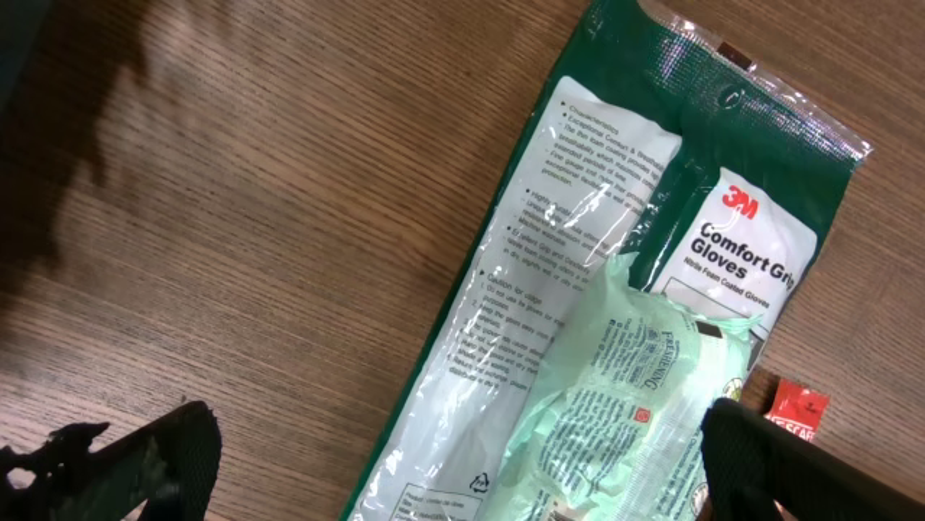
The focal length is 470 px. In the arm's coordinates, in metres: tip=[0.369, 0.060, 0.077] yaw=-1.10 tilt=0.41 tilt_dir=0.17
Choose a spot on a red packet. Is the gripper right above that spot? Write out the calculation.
Red packet: pixel (801, 404)
Spot straight below the gripper: (433, 335)
Error right in the picture ≈ 0.159 m
Error up in the picture ≈ -0.034 m
Picture right, in the arm's axes = (cos(yaw), sin(yaw)) = (cos(-1.10), sin(-1.10)) = (0.454, -0.891)
Picture up, in the arm's axes = (-sin(yaw), cos(yaw)) = (0.891, 0.454)
Move = error right · picture right + error up · picture up = 0.159 · (0.454, -0.891) + (-0.034) · (0.891, 0.454) = (0.042, -0.157) m
Goal = tip + move = (0.369, 0.060) + (0.042, -0.157) = (0.411, -0.097) m
Distance to move = √(0.042² + (-0.157)²) = 0.163 m
Lined up (within 0.02 m)? 0.163 ≥ 0.02, so no
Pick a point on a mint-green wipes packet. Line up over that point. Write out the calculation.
Mint-green wipes packet: pixel (643, 361)
Spot straight below the gripper: (433, 335)
Error right in the picture ≈ 0.063 m
Error up in the picture ≈ -0.001 m
Picture right, in the arm's axes = (cos(yaw), sin(yaw)) = (cos(-1.10), sin(-1.10)) = (0.454, -0.891)
Picture up, in the arm's axes = (-sin(yaw), cos(yaw)) = (0.891, 0.454)
Move = error right · picture right + error up · picture up = 0.063 · (0.454, -0.891) + (-0.001) · (0.891, 0.454) = (0.028, -0.057) m
Goal = tip + move = (0.369, 0.060) + (0.028, -0.057) = (0.397, 0.003) m
Distance to move = √(0.028² + (-0.057)²) = 0.064 m
Lined up before moving (within 0.02 m)? 0.064 ≥ 0.02, so no
